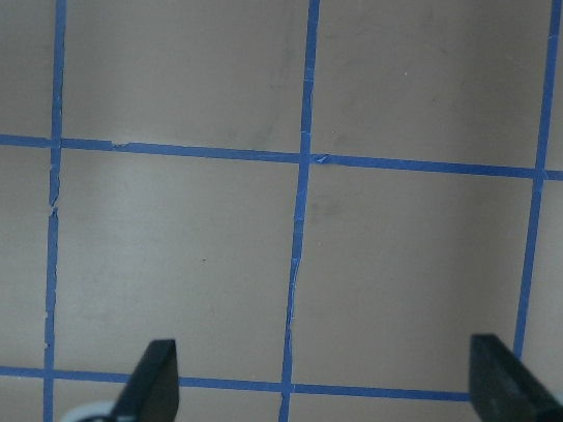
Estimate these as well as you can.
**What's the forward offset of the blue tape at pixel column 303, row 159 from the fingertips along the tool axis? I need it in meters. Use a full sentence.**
The forward distance from the fingertips along the tool axis to the blue tape at pixel column 303, row 159 is 0.317 meters.

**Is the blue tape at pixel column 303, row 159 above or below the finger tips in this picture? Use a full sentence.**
The blue tape at pixel column 303, row 159 appears above the finger tips in the picture.

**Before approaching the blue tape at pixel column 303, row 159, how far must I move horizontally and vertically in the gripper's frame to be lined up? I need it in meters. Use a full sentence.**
The sideways and vertical offset from the gripper's axis to the blue tape at pixel column 303, row 159 is 0.004 meters to the right and 0.041 meters up.

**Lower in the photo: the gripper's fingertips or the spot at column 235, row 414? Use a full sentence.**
In the photo, the spot at column 235, row 414 appears lower than the gripper's fingertips.

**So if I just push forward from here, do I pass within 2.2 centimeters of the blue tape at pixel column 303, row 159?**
no

